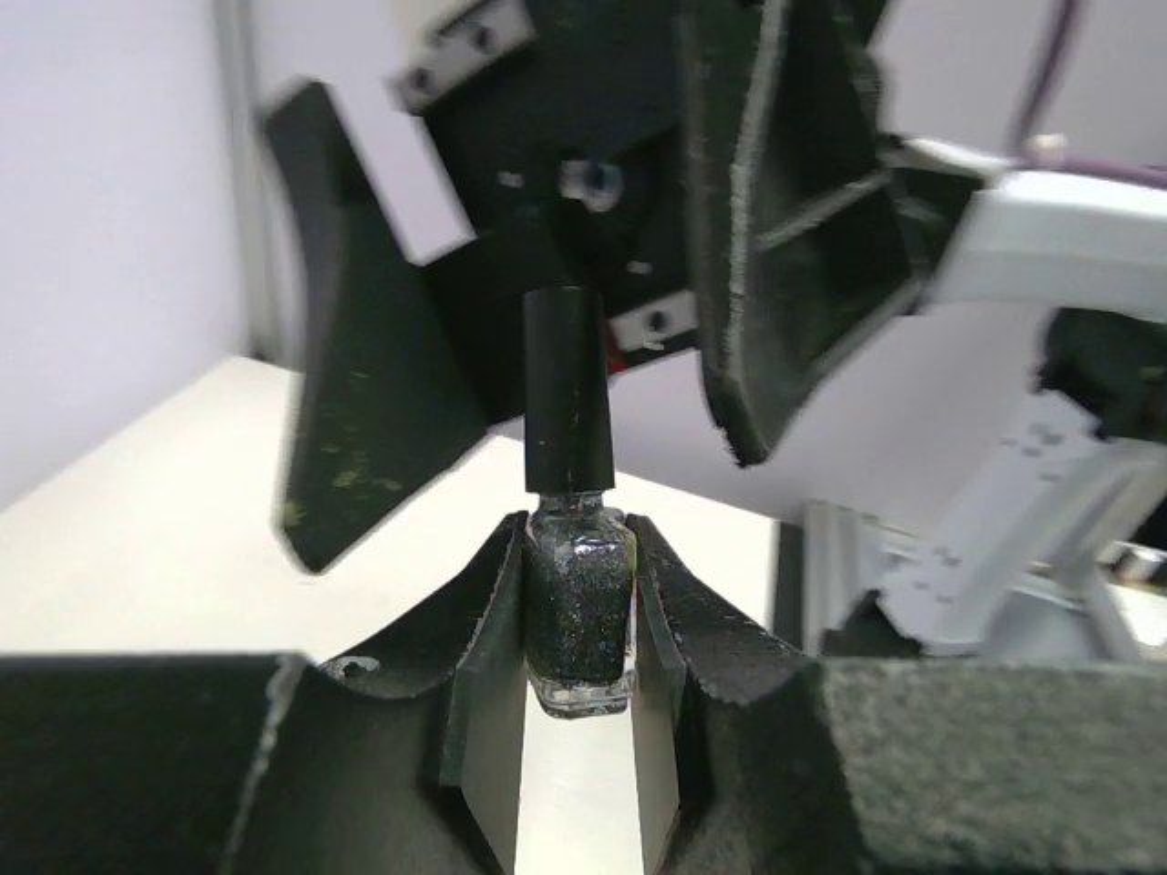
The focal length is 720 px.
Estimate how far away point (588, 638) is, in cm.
12.1
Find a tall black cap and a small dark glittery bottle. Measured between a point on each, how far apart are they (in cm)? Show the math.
Tall black cap: pixel (566, 356), depth ≈ 13.1 cm
Small dark glittery bottle: pixel (580, 547), depth ≈ 12.1 cm
Gap in the image plane ≈ 3.4 cm
Depth gap = 13.1 − 12.1 = 1.0 cm
Total distance = √(gap in the image plane² + depth gap²) = √(3.4² + 1.0²) = 3.5 cm
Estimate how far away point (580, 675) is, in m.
0.121
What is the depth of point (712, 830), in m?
0.061
